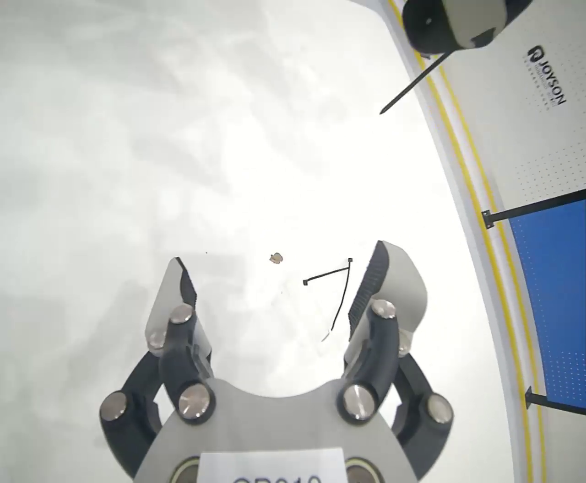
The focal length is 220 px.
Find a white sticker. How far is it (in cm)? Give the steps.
Pixel: (308, 465)
Edge pixels: (199, 465), (344, 465)
Apparent span = 344 - 199 = 145 px
Actual span ≈ 3.2 cm
Depth = focal length * actual span / apparent span = 220 * 3.2 / 145 = 4.9 cm
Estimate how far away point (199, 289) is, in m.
0.190
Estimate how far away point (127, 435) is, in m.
0.061
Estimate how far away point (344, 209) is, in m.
0.268
